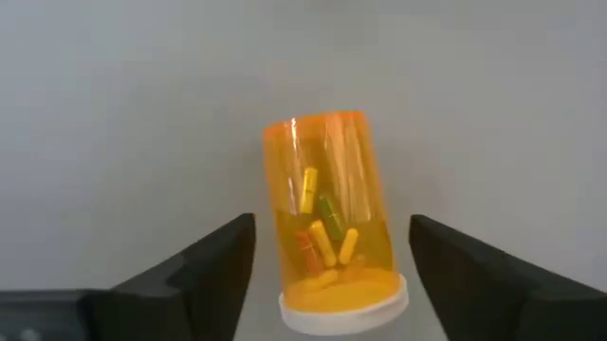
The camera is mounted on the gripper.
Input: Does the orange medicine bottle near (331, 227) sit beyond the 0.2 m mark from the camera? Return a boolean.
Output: False
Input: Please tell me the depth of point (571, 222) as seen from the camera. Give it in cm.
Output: 15.7 cm.
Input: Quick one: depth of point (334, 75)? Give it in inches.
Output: 5.3 in.
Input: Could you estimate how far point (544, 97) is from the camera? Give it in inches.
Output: 6.1 in.
